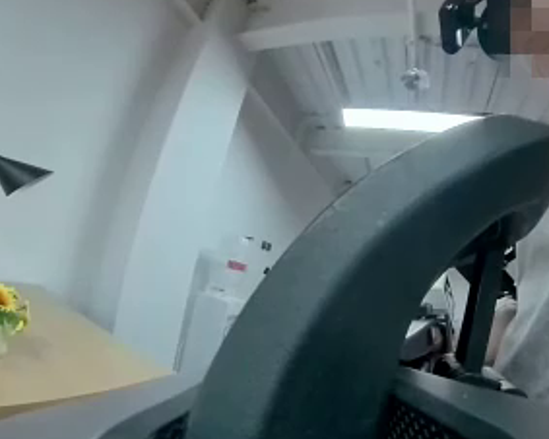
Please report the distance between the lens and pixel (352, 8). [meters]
Close to 1.482 meters.
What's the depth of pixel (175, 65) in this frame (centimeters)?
Its depth is about 170.7 centimeters.
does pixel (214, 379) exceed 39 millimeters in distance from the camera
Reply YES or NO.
YES
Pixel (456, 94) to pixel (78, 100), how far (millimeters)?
~2816 millimeters
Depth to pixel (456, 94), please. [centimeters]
Close to 222.1 centimeters.
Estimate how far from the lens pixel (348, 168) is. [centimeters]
The depth is 442.0 centimeters.
